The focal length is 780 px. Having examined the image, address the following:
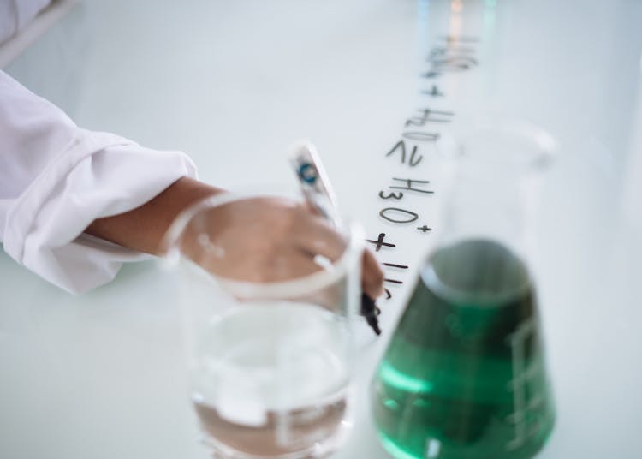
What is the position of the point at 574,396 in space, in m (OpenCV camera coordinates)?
(0.15, 0.10, 0.47)

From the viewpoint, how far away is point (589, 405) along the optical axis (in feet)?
1.51

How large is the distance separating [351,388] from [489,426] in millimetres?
70

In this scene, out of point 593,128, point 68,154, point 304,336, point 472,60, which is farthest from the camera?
point 472,60

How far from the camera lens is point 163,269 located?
589mm

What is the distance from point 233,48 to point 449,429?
67 cm

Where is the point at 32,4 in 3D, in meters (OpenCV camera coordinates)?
(-0.36, -0.28, 0.97)

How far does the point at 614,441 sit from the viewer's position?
0.44m

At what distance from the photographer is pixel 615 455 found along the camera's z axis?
16.9 inches

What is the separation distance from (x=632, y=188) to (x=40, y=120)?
1.61 feet

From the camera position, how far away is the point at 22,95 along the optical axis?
0.66m

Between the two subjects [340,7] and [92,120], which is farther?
[340,7]

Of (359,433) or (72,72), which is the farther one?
(72,72)

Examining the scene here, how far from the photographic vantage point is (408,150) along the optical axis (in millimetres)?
727

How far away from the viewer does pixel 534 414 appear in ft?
1.30

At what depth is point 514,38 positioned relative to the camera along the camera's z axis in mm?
935

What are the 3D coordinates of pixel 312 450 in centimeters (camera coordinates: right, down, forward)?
(0, 11, 40)

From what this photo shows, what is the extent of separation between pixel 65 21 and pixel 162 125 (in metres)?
0.33

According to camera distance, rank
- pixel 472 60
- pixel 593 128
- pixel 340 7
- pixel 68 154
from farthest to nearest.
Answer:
1. pixel 340 7
2. pixel 472 60
3. pixel 593 128
4. pixel 68 154

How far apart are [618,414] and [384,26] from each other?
0.65 metres

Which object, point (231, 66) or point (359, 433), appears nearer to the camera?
point (359, 433)

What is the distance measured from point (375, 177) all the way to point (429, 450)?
1.10ft

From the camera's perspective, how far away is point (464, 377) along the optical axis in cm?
37
